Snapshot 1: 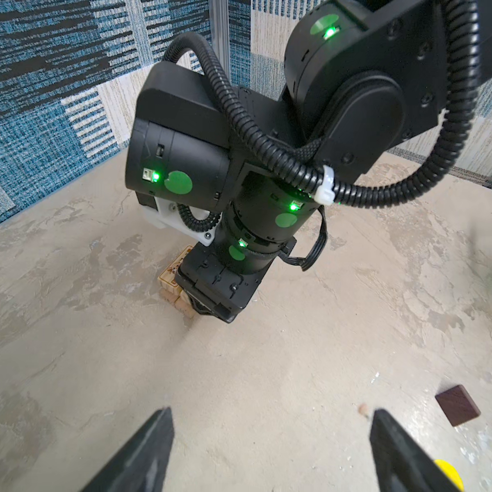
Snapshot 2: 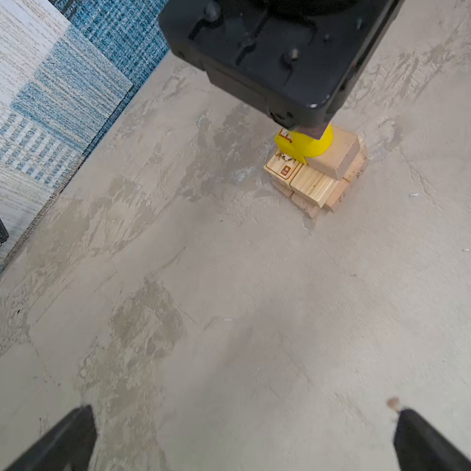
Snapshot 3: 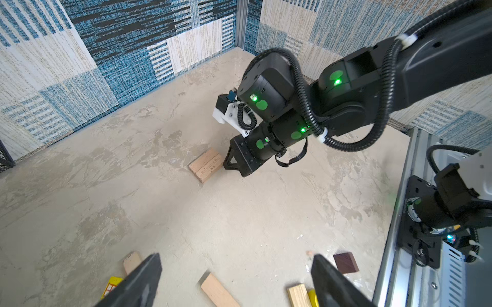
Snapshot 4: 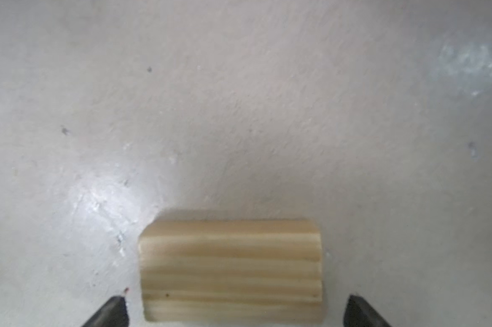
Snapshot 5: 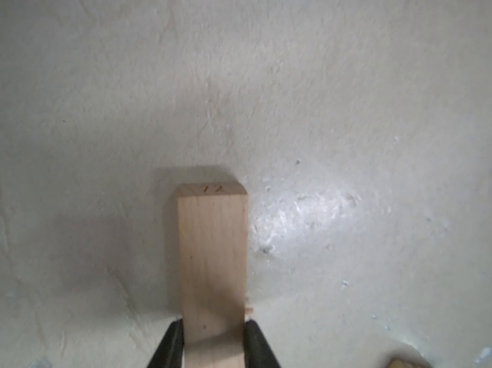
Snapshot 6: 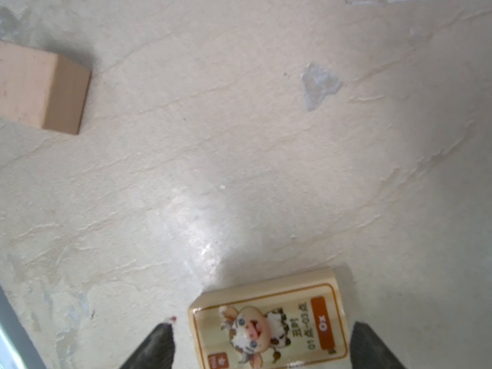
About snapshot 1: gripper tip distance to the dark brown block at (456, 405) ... 309 millimeters
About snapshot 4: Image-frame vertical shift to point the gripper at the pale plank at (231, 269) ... Up
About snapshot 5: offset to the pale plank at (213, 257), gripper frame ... Right 1 millimeter / up 28 millimeters / back 0 millimeters
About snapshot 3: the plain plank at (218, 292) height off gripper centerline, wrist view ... Down 234 millimeters
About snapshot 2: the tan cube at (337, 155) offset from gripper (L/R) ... Right 70 millimeters
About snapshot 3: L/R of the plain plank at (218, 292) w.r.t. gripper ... Left
